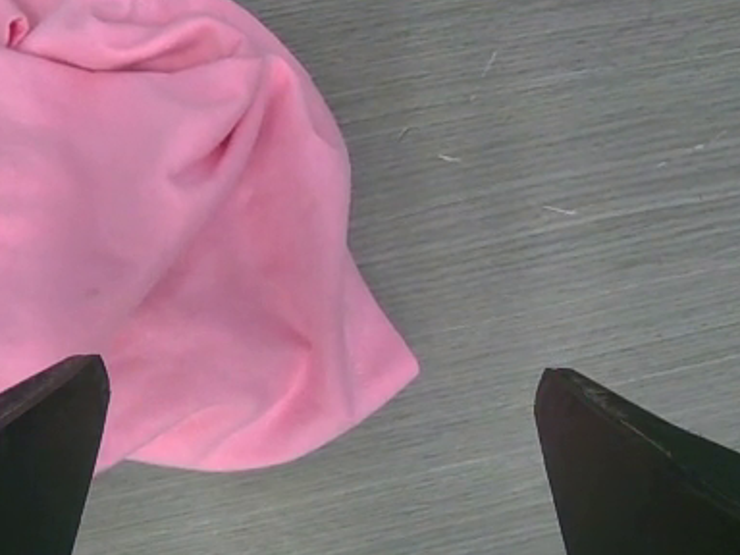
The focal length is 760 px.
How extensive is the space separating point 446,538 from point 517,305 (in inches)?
3.74

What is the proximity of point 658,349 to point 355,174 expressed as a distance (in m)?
0.137

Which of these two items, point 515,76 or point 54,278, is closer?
point 54,278

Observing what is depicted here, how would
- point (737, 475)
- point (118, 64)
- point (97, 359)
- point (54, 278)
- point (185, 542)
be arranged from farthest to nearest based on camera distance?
1. point (185, 542)
2. point (118, 64)
3. point (54, 278)
4. point (97, 359)
5. point (737, 475)

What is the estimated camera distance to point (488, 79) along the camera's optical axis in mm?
285

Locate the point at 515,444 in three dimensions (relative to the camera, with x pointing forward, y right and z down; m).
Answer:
(0.295, 0.056, 0.065)

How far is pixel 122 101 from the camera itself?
0.242 metres

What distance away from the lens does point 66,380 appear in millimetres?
128

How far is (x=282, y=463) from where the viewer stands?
0.273 meters

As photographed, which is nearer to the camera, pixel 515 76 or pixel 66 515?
pixel 66 515

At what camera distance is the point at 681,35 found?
0.293 m

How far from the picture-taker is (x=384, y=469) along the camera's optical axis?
0.289 metres

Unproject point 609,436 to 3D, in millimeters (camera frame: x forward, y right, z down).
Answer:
(113, 35, 24)

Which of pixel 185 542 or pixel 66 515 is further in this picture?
pixel 185 542

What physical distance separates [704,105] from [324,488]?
20.7 cm

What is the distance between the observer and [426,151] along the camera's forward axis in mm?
283

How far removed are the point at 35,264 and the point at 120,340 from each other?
0.034 m

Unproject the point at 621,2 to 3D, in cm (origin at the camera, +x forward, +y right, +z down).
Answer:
(28.9, 9.4, -10.3)

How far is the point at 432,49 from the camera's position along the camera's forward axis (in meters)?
0.281

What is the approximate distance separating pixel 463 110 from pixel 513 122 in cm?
2.0

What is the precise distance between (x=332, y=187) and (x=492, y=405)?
10.8cm

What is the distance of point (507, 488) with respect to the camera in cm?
29.6

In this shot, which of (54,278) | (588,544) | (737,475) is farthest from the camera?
(54,278)
